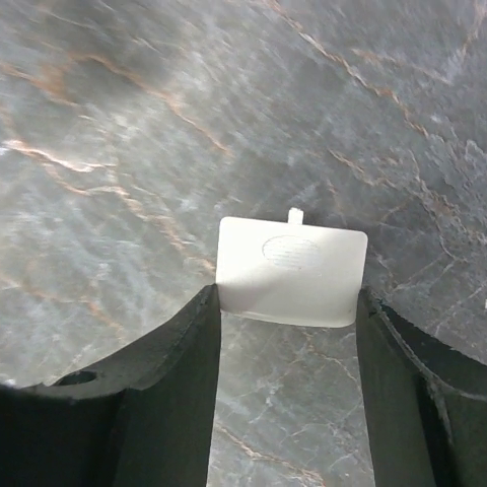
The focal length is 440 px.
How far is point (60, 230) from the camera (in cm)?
16.9
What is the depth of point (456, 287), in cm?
16.6
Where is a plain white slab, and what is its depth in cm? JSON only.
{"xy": [289, 264], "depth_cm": 14.5}
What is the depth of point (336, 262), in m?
0.144
